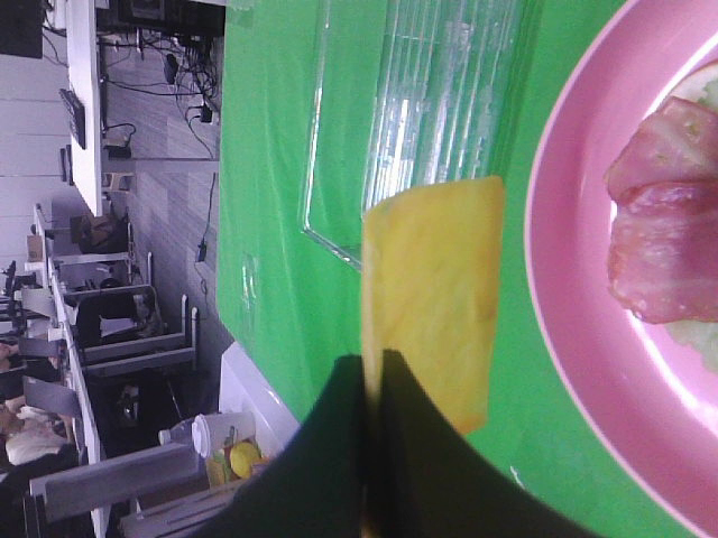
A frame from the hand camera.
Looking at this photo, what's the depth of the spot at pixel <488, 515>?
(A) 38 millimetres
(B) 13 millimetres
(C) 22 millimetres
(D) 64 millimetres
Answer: D
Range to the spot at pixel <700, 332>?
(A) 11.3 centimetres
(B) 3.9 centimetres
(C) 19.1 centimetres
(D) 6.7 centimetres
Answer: C
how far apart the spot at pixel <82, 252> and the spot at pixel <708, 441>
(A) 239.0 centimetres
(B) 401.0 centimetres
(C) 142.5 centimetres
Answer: B
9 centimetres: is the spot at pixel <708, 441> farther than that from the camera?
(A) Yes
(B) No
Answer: A
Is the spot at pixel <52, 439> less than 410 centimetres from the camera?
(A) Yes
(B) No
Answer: A
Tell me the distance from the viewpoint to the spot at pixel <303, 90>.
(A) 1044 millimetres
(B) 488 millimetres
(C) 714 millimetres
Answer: B
